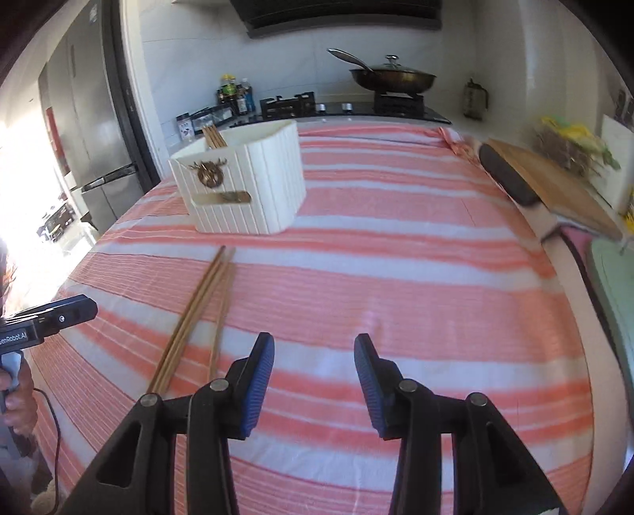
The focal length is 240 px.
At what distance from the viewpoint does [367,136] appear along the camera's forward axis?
21.75 inches

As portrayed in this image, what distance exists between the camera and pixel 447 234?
0.27 meters

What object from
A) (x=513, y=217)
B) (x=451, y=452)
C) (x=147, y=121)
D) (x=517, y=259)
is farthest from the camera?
(x=147, y=121)

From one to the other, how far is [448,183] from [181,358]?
18.56 inches

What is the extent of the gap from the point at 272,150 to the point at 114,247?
375 millimetres

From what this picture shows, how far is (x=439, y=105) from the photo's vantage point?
32.91 inches

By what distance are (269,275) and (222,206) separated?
0.12 metres

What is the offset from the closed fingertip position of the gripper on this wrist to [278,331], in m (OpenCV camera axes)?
(-0.031, 0.014, 0.080)

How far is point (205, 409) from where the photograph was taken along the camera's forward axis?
6.2 centimetres

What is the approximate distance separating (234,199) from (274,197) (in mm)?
52

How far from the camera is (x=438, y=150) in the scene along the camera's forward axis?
49.0 cm

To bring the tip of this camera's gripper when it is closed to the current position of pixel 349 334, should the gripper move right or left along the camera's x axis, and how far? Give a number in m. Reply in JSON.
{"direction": "right", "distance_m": 0.030}

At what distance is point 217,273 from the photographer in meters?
0.27

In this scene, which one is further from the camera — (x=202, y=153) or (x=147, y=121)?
(x=147, y=121)

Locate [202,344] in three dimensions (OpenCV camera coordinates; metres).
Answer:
(-0.103, 0.065, 0.204)

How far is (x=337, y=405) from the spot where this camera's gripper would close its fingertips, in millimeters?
68

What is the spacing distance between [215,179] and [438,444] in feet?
1.01

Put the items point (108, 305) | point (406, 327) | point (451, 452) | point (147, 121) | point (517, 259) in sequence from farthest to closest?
point (147, 121), point (108, 305), point (517, 259), point (406, 327), point (451, 452)

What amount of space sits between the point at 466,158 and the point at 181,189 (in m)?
0.61

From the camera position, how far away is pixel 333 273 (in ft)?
0.82

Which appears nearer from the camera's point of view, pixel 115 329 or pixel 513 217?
pixel 115 329

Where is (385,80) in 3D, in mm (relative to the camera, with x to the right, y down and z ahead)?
(237, -627, 578)

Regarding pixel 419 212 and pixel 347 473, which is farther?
pixel 419 212

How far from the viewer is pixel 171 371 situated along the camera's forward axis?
0.18 m

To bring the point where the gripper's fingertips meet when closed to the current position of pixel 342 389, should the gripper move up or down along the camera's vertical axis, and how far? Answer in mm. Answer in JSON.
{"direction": "down", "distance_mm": 50}

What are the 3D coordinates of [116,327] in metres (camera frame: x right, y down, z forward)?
(-0.246, 0.067, 0.227)

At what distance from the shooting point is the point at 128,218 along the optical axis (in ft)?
1.47
